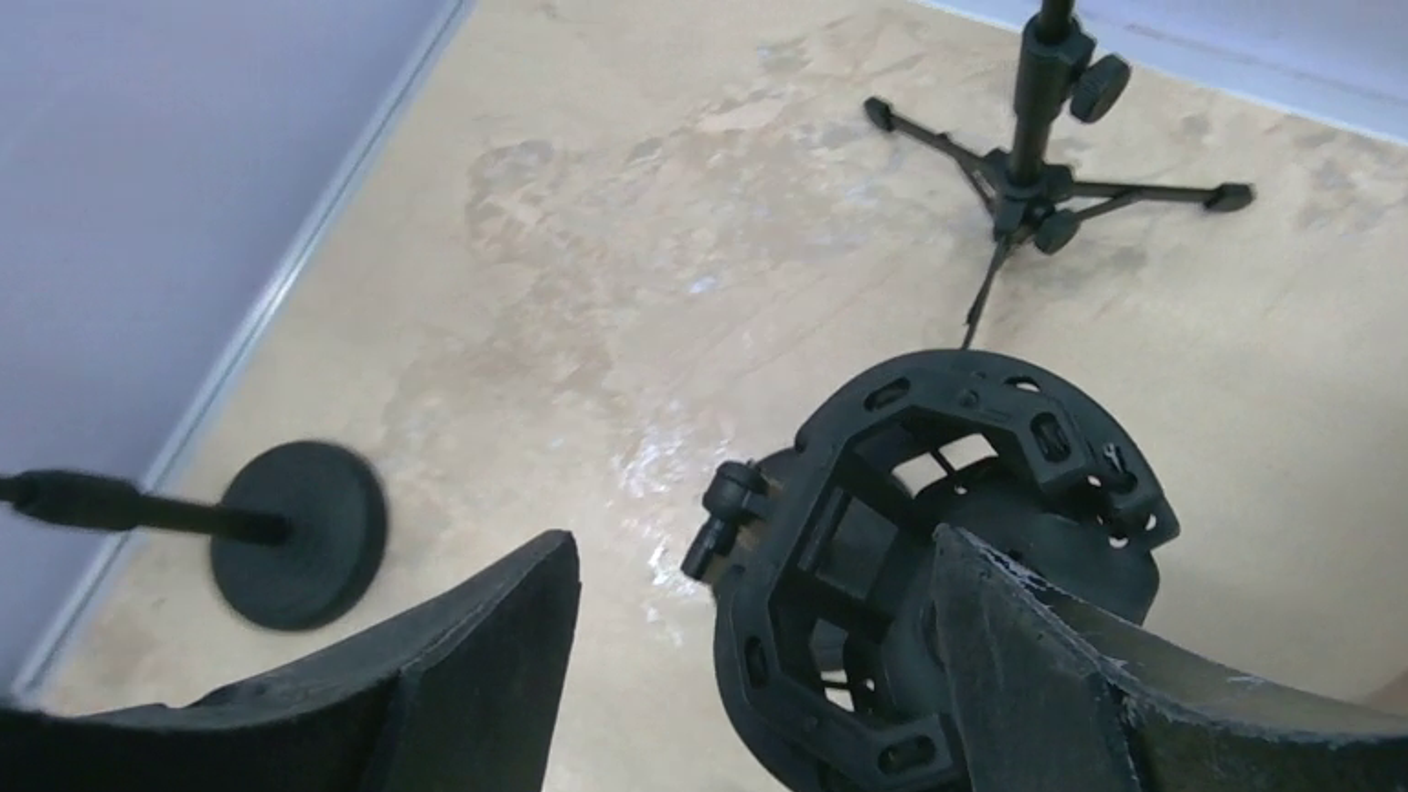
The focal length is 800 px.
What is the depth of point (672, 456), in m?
0.421
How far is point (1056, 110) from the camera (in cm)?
28.6
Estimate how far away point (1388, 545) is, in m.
0.342
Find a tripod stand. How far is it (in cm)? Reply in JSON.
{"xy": [1024, 187], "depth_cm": 33.9}
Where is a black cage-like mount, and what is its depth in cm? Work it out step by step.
Pixel: (809, 553)
Edge pixels: (762, 761), (1059, 378)
Span in pixels = sqrt((1059 - 762)**2 + (761 - 378)**2) = 485 px
True span ~ 10.2 cm
Distance from the camera = focal length * true span / span in pixels = 800 * 10.2 / 485 = 16.8 cm
